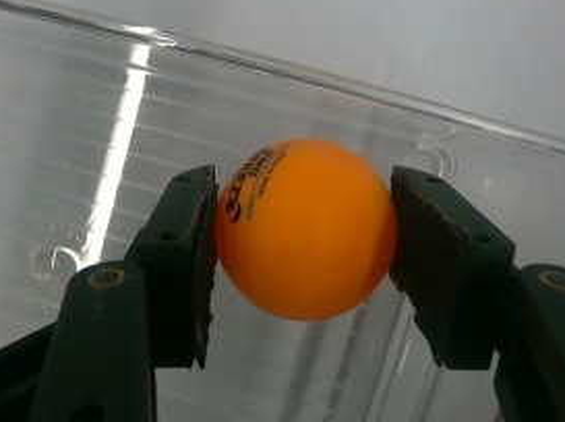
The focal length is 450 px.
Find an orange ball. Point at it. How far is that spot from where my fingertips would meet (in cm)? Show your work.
Where the fingertips would meet: at (303, 203), depth ≈ 11.4 cm
Orange ball: at (305, 228), depth ≈ 7.5 cm
Ahead = object depth − fingertip depth = 7.5 − 11.4 = -3.9 cm
Right of the fingertips ≈ -0.3 cm
Down from the fingertips ≈ 0.2 cm
Straight-line distance = √(ahead² + right² + down²) = √((-3.9)² + (-0.3)² + 0.2²) = 3.9 cm
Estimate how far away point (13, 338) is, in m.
0.17
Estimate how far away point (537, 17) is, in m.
0.15
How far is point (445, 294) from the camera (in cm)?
7.2
